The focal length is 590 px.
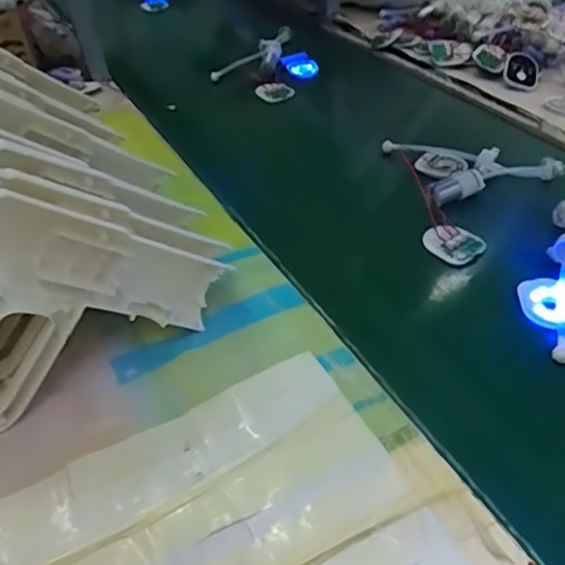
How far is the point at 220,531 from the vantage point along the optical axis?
364mm

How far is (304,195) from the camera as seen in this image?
139.6cm

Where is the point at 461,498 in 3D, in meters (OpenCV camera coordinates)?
(0.113, 0.136, 0.365)

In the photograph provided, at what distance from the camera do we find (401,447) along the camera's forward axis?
397mm

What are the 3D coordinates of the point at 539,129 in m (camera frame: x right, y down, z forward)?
(0.320, -0.190, 0.726)

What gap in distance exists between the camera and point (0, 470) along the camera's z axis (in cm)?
43.5

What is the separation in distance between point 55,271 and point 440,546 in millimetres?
314

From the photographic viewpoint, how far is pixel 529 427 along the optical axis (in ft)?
2.079

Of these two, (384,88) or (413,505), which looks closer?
(413,505)

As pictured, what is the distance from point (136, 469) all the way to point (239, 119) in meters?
0.777

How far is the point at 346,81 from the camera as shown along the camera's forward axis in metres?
1.098

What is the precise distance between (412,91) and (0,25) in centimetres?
74.3

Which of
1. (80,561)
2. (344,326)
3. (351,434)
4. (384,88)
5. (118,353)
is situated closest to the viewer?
(80,561)

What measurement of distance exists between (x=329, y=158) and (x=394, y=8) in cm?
35.5

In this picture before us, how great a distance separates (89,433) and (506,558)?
29.5 centimetres

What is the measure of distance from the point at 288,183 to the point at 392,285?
0.530 metres

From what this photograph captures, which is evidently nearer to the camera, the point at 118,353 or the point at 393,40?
the point at 118,353

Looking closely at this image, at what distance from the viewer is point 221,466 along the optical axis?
15.61 inches

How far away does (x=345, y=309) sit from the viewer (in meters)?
1.694

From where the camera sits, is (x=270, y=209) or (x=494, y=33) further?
(x=270, y=209)

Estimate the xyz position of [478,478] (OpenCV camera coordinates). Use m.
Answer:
(0.223, 0.223, 0.659)

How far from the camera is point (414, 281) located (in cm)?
167.5

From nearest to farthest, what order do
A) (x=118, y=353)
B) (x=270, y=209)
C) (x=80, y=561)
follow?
(x=80, y=561)
(x=118, y=353)
(x=270, y=209)
